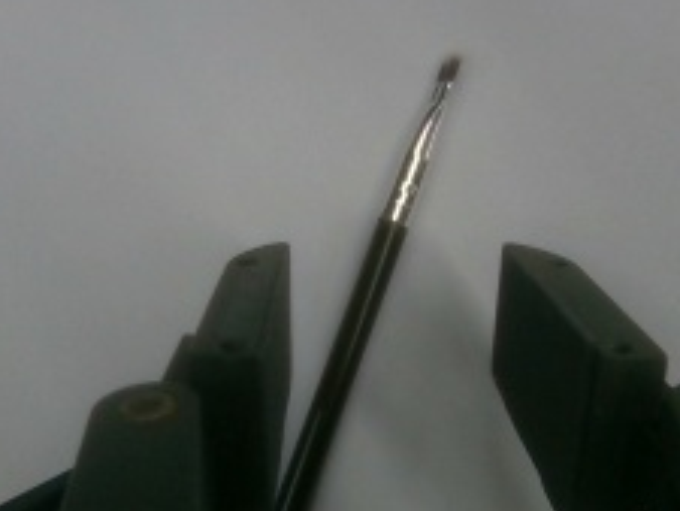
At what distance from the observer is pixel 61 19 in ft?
0.444

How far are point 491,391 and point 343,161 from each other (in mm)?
52

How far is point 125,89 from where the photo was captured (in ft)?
0.435

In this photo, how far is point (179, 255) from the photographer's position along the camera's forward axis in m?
0.127

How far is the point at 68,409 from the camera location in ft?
0.405

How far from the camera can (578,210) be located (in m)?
0.126

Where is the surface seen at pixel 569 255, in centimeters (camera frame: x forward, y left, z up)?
(12.5, -4.4, 0.0)

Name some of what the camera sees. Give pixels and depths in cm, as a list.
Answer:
- paintbrush (361, 312): 12.3 cm

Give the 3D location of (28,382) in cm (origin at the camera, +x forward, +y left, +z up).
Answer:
(12.4, 6.0, -2.4)

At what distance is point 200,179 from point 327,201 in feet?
0.084

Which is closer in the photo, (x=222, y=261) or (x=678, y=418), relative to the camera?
(x=678, y=418)

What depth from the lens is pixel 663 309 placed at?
0.123 m

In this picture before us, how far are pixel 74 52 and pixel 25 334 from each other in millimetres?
58

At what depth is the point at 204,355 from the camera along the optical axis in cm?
7.1

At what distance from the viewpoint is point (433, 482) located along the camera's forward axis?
0.119 metres

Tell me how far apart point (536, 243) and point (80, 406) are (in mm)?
92

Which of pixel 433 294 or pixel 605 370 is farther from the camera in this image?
pixel 433 294
